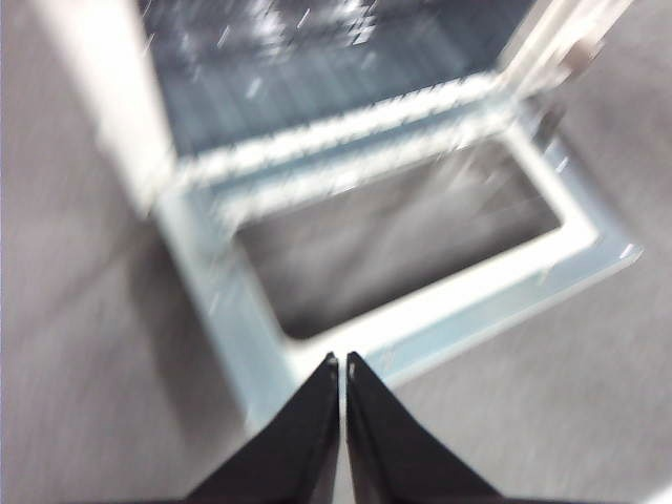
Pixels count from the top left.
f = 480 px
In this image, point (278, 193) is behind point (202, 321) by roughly 1.9 inches.
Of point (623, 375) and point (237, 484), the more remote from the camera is point (623, 375).
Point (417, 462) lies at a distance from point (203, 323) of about 10.2 inches.
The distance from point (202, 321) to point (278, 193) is 4.3 inches.
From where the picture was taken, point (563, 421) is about 12.9 inches away.
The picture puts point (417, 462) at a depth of 2.8 inches.
